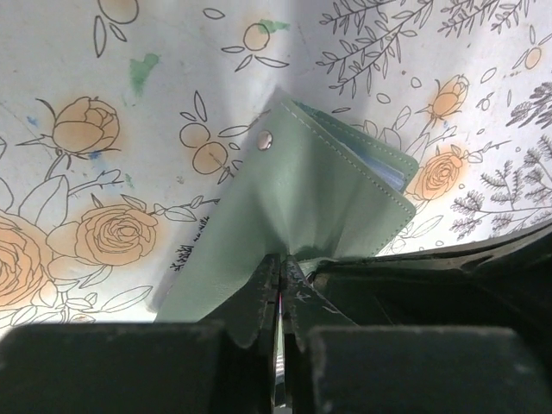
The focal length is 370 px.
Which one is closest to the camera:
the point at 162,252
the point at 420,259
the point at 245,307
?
the point at 245,307

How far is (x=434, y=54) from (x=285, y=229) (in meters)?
0.089

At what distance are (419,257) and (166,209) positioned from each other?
8.9 cm

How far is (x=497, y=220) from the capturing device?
0.728 ft

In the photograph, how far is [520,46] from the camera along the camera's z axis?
157mm

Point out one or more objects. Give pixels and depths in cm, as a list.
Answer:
- card holder (304,194): 13.9 cm

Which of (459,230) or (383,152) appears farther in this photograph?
(459,230)

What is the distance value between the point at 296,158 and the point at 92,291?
3.57 inches

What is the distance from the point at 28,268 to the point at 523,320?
0.145 metres

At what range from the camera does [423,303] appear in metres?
0.109

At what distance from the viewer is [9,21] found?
91 mm

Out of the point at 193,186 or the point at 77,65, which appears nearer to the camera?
the point at 77,65

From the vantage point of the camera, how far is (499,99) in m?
0.169

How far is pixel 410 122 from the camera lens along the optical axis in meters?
0.156

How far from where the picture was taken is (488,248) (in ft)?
0.337

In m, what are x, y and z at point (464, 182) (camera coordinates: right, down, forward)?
(0.098, -0.013, 0.190)

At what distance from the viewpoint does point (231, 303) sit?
9.0cm

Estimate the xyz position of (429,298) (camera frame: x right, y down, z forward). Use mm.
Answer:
(45, 27, 106)
